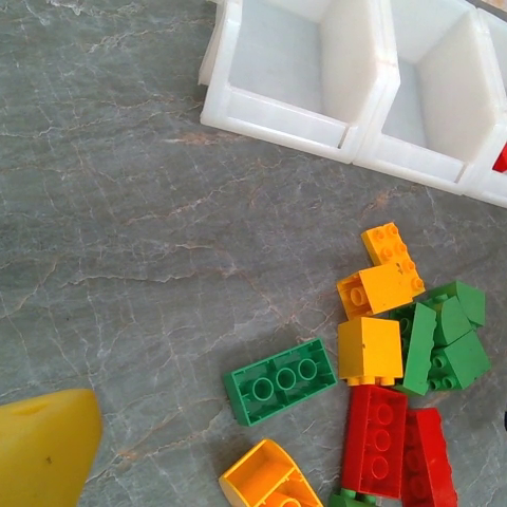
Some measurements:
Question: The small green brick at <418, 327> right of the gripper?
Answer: Yep.

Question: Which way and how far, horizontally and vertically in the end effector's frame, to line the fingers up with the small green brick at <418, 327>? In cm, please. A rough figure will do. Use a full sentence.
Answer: The in-plane displacement from the gripper axis to the small green brick at <418, 327> amounts to 8 cm to the right and 10 cm down.

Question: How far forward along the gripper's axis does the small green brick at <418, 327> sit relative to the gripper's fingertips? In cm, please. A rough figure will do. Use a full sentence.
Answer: Projected onto the approach axis, the distance from the fingertips to the small green brick at <418, 327> comes to 18 cm.

